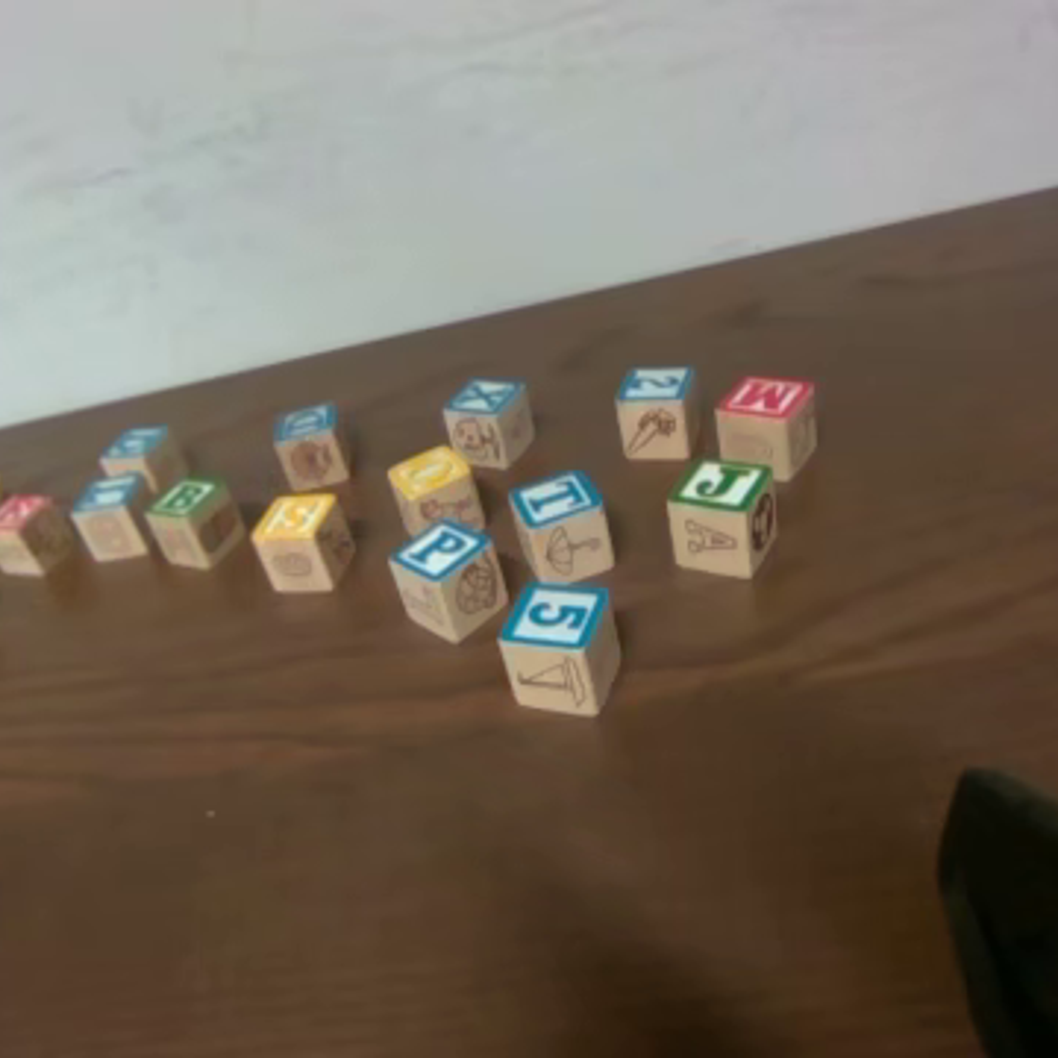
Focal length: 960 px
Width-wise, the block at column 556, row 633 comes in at 3.8 centimeters.
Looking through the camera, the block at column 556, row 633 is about 30.3 centimeters away.
